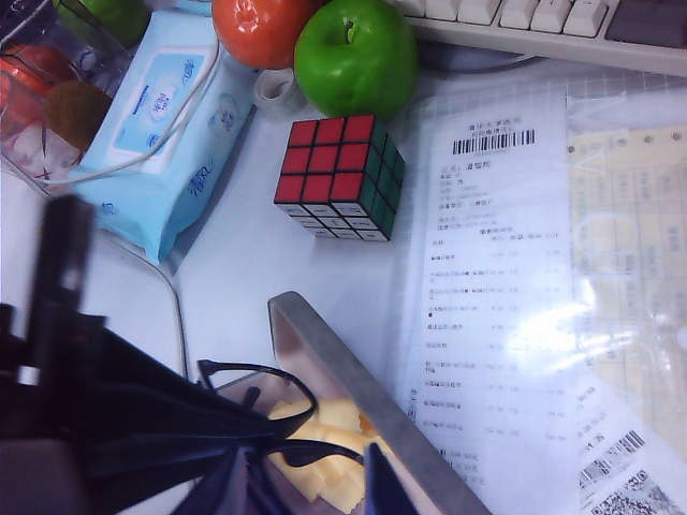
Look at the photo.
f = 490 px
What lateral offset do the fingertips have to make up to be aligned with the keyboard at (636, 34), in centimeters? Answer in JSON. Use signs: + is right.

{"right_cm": 15.6}

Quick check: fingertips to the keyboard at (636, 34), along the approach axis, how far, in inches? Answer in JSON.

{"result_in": 8.8}

